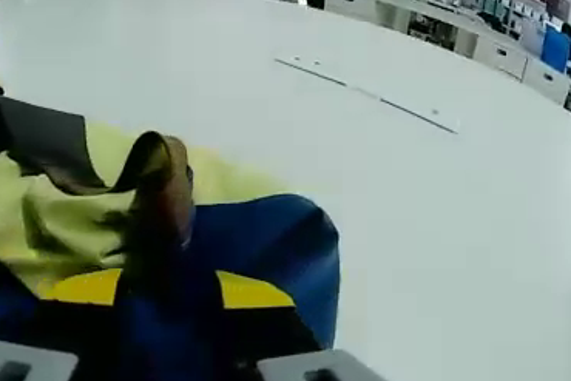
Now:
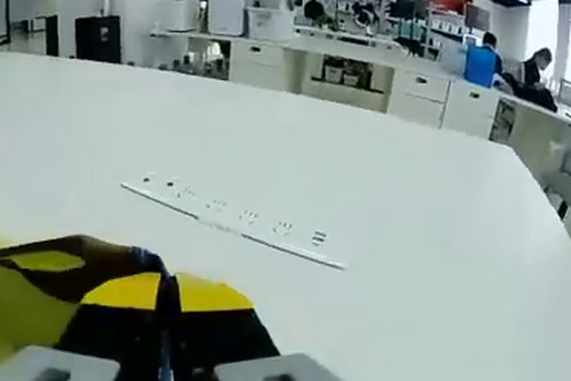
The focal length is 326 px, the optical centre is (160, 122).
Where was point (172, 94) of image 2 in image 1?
[290, 15]
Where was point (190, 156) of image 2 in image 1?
[323, 52]
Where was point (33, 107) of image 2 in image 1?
[165, 13]
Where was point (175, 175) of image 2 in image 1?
[316, 60]
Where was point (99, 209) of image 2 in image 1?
[263, 73]
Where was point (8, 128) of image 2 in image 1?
[148, 24]
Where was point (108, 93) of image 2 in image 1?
[232, 9]
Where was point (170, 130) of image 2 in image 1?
[300, 35]
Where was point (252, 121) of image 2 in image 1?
[365, 40]
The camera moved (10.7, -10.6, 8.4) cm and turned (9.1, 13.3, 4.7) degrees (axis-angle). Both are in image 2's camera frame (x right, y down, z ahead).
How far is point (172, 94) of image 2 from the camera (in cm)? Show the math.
Same point in image 1: (290, 15)
Lens distortion: too large to triangulate
Estimated depth ≈ 81.4 cm
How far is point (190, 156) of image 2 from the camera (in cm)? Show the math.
Same point in image 1: (323, 52)
Lens distortion: too large to triangulate
Estimated depth ≈ 50.1 cm
